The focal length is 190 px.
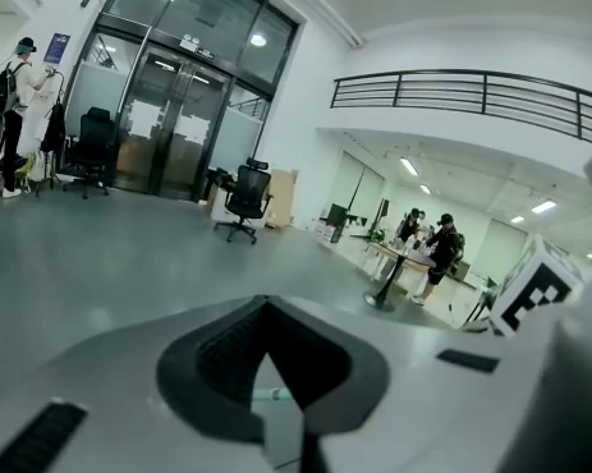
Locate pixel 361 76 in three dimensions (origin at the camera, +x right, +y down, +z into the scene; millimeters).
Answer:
(1437, -3155, 3039)

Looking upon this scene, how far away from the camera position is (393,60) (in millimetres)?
2642

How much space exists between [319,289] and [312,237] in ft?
7.12

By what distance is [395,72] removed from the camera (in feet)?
8.48

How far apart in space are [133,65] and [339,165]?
4.70 m

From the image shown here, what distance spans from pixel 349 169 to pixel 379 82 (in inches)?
93.73

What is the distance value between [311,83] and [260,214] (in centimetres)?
296.8

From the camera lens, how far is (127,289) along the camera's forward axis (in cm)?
110.7

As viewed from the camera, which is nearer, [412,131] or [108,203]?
[108,203]

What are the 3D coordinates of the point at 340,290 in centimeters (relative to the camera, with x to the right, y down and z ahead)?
(57.9, 70.6, 251.4)

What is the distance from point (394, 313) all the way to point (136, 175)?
4.23 m

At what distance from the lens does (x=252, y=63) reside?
2.58 m

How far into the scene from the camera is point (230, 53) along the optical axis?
2.25 metres

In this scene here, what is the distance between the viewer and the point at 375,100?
9.758ft

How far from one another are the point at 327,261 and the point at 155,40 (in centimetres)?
450.0

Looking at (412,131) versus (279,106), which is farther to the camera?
(279,106)

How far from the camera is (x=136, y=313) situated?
3.288 feet

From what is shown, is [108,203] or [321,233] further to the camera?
[321,233]

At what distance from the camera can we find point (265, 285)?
1.99m

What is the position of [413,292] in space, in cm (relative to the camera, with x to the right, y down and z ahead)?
(201.1, 99.3, 313.9)

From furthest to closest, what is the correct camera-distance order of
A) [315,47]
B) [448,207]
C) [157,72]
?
[448,207], [315,47], [157,72]

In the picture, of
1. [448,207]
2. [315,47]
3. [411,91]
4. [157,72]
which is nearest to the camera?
[157,72]

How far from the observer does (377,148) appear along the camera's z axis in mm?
4183
